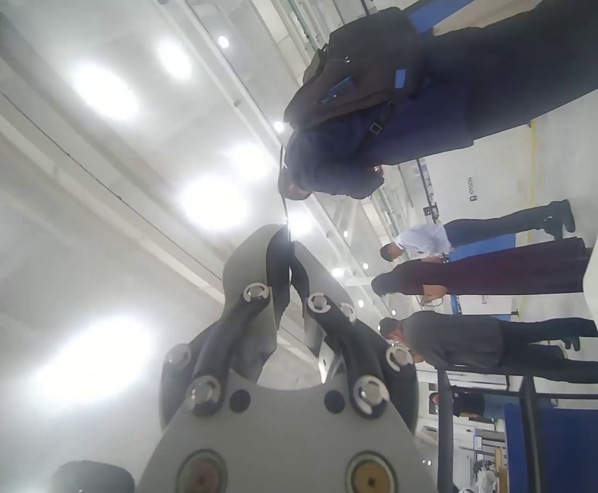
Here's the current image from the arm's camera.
Taking depth into account, point (60, 135) and point (61, 258) are 1.73 meters apart.
Taking depth into account, point (234, 180) and point (117, 138) are 1.97 meters apart.
Taking depth into account, point (213, 38) and point (184, 48) are 0.54 meters apart.
The z-distance from the camera to point (61, 258) is 2.89 meters.
